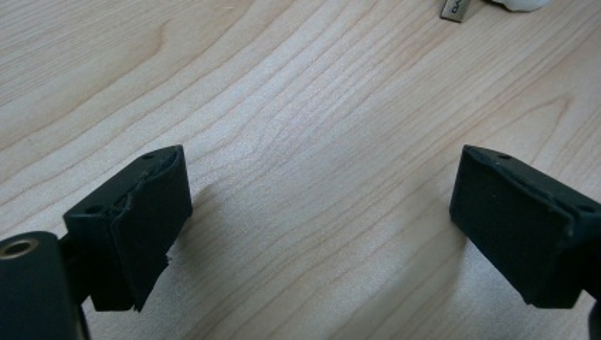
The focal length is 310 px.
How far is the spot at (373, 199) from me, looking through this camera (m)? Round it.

Depth: 0.10 meters.

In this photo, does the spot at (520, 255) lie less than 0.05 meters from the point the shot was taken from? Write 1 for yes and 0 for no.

0

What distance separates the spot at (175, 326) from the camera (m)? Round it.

Roughly 0.09 meters.

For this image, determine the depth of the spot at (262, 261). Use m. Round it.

About 0.09 meters from the camera.

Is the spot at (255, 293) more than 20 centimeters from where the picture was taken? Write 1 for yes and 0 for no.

0

